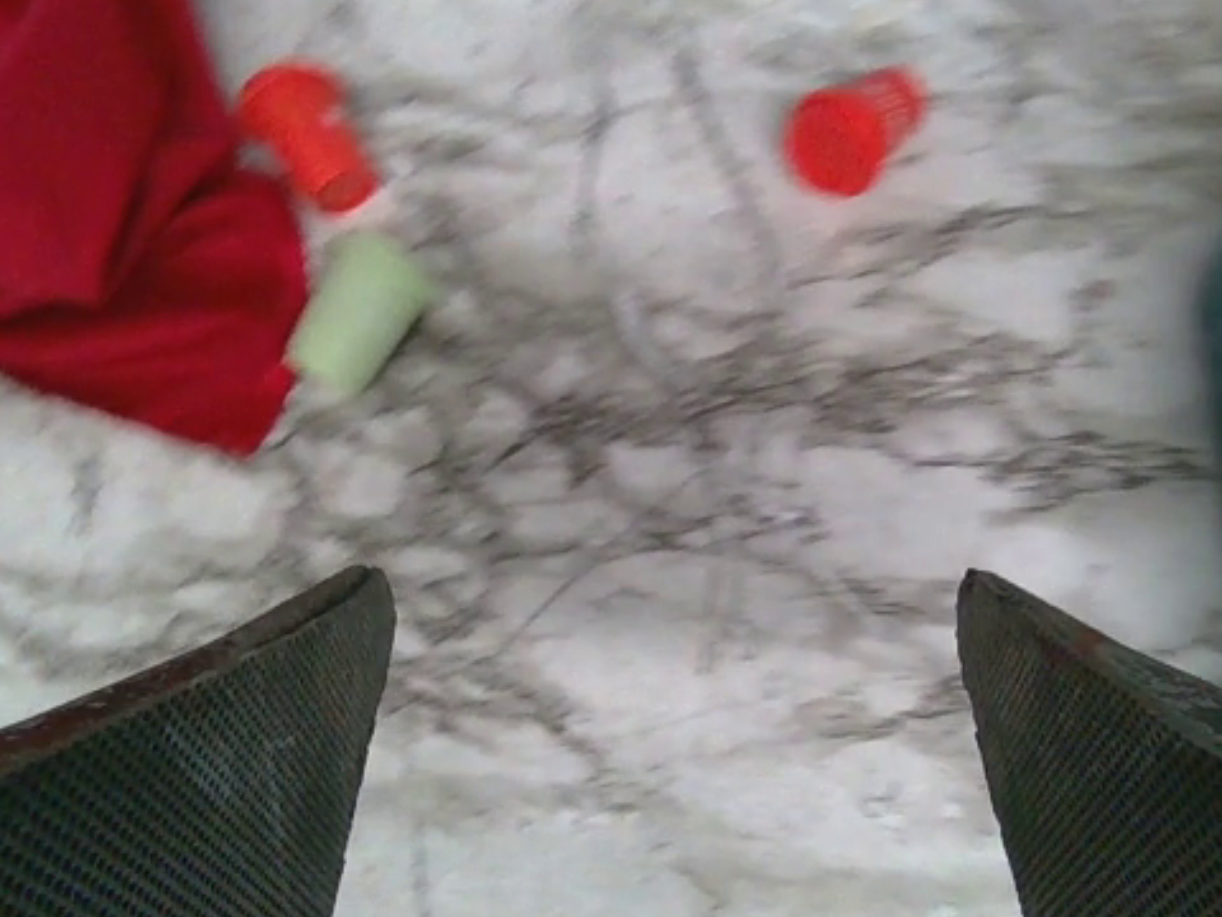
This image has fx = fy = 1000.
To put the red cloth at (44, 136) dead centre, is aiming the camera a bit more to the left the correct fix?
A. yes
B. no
A
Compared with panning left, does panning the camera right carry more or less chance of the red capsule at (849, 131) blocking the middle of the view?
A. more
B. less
A
